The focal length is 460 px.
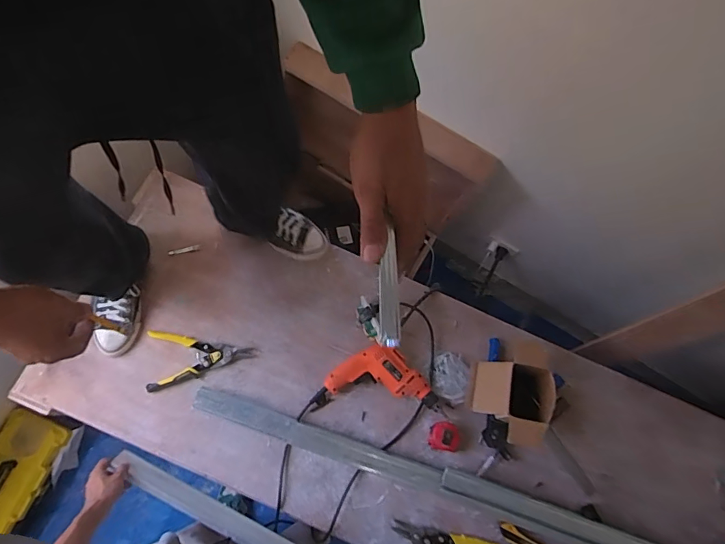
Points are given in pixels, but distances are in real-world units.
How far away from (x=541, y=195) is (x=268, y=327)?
0.961 meters

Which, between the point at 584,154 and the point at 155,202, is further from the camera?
the point at 584,154

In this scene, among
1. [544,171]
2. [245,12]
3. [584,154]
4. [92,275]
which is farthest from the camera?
[544,171]

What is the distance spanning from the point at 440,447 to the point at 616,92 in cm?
94.0

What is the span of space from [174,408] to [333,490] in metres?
0.386

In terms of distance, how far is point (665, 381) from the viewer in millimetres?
1665

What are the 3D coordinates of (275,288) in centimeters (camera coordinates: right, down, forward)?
(-21.4, 3.9, 109.5)

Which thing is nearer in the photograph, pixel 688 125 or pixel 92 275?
pixel 92 275

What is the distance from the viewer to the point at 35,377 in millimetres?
961

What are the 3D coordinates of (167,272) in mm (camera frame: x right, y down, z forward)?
(-470, 1, 1061)

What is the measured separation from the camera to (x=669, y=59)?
38.51 inches

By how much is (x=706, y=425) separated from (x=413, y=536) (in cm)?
72.5

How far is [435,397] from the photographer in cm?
104.8

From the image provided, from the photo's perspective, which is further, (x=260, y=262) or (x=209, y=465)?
(x=260, y=262)

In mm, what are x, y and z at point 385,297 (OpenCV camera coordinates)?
(20, 25, 443)

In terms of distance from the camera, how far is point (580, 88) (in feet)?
4.118

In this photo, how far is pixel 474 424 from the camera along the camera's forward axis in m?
1.057

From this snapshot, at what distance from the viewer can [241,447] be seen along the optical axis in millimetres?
971

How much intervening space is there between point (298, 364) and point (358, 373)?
0.140 meters

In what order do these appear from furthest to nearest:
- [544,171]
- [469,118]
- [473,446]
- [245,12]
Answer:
[469,118] → [544,171] → [473,446] → [245,12]

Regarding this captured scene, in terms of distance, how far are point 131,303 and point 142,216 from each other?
8.88 inches

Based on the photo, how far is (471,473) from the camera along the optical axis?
99.9cm

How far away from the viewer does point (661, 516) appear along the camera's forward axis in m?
1.013
